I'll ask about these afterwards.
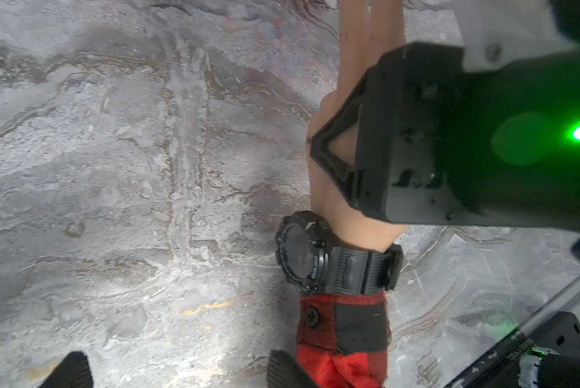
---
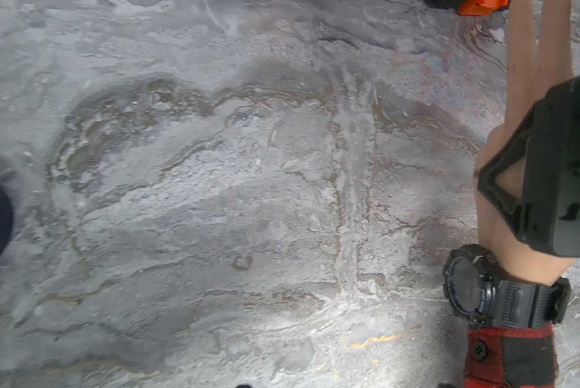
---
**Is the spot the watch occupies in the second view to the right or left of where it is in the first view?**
Right.

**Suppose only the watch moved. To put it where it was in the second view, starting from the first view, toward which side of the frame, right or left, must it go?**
Right.

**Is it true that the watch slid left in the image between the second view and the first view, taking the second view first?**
Yes.

